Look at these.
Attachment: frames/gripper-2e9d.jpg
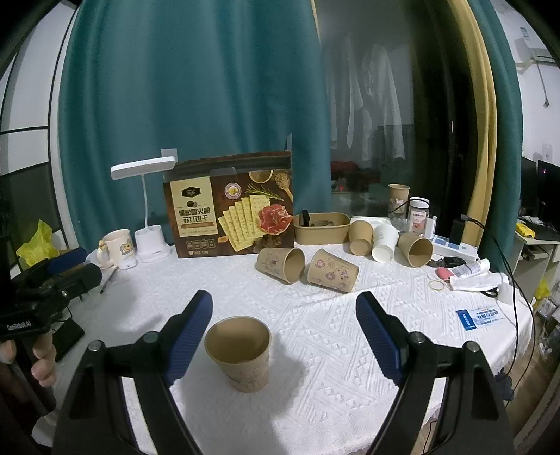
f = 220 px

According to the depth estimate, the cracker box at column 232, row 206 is 521 mm from the camera.
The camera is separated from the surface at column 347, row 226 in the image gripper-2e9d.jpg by 574 mm.
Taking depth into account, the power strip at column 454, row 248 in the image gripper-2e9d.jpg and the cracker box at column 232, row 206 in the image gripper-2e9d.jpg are 596 mm apart.
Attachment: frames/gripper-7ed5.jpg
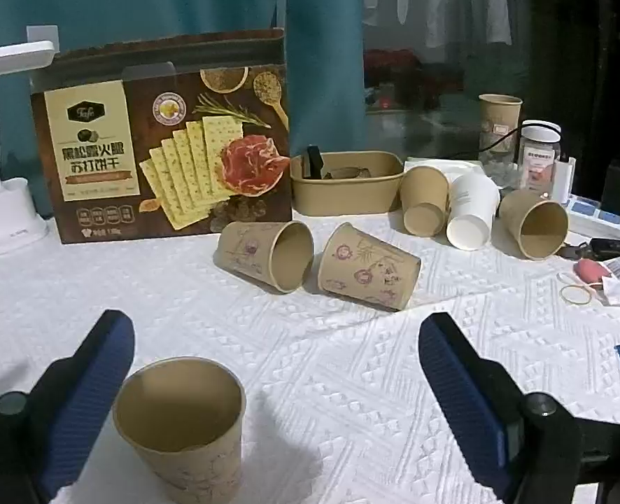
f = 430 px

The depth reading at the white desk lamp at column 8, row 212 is 516 mm.
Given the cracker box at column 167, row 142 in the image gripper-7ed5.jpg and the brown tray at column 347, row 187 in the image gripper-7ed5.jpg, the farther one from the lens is the brown tray.
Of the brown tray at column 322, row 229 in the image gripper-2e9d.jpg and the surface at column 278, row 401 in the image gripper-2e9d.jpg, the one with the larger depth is the brown tray at column 322, row 229 in the image gripper-2e9d.jpg.
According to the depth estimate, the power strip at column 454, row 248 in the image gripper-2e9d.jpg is 435 mm from the camera.
